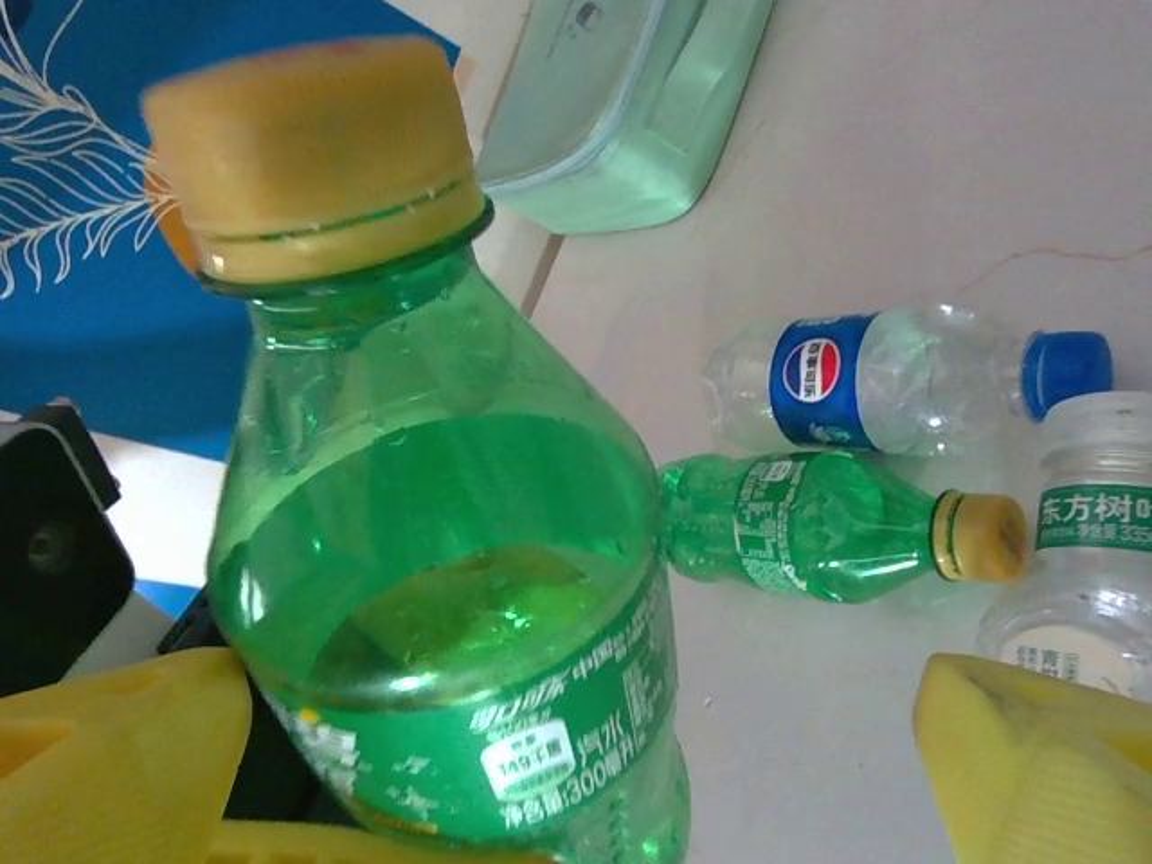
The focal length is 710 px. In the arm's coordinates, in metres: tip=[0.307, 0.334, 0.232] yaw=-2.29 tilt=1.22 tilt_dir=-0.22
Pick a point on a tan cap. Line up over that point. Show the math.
Tan cap: pixel (978, 530)
Spot straight below the gripper: (582, 684)
Offset right in the image ≈ -0.017 m, after correcting for the viewing angle (in raw pixels, the point is right of the landing spot)
Offset up in the image ≈ 0.068 m
Image right, in the arm's axes = (cos(yaw), sin(yaw)) = (cos(-2.29), sin(-2.29)) = (-0.659, -0.752)
Image up, in the arm's axes = (-sin(yaw), cos(yaw)) = (0.752, -0.659)
Move = offset right × image right + offset up × image up = -0.017 × (-0.659, -0.752) + 0.068 × (0.752, -0.659) = (0.062, -0.032) m
Target = tip + move = (0.307, 0.334) + (0.062, -0.032) = (0.369, 0.302) m
Distance to move = √(0.062² + (-0.032)²) = 0.070 m
Lined up before moving (within 0.02 m)? 0.070 ≥ 0.02, so no
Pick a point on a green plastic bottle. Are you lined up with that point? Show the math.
Green plastic bottle: pixel (825, 526)
Spot straight below the gripper: (582, 684)
Offset right in the image ≈ -0.064 m, after correcting for the viewing angle (in raw pixels, the point is right of the landing spot)
Offset up in the image ≈ 0.081 m
Image right, in the arm's axes = (cos(yaw), sin(yaw)) = (cos(-2.29), sin(-2.29)) = (-0.659, -0.752)
Image up, in the arm's axes = (-sin(yaw), cos(yaw)) = (0.752, -0.659)
Move = offset right × image right + offset up × image up = -0.064 × (-0.659, -0.752) + 0.081 × (0.752, -0.659) = (0.103, -0.005) m
Target = tip + move = (0.307, 0.334) + (0.103, -0.005) = (0.410, 0.329) m
Distance to move = √(0.103² + (-0.005)²) = 0.103 m
Lined up (within 0.02 m)? 0.103 ≥ 0.02, so no
